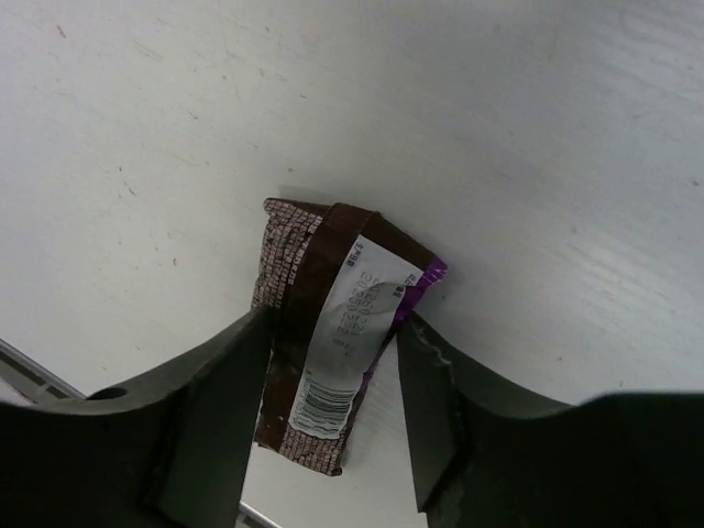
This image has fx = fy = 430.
camera distance: the spot at <493, 52> less than the spot at <299, 297>?
Yes
camera distance: the spot at <415, 69> less than the spot at <178, 109>?
Yes
camera distance: the spot at <309, 479> less than the spot at <550, 41>?
No
the depth at the spot at <318, 190> (m)? Round it. Tell me briefly.
Looks like 0.14 m.
What's the as-the-crow-flies distance from the spot at <550, 41> to the spot at <178, 109> (m)? Round it. Tell me briefly.
Roughly 0.11 m.
Distance from the spot at <318, 190> to the spot at <493, 52> (m)? Round it. Tell me briefly.
Approximately 0.06 m.
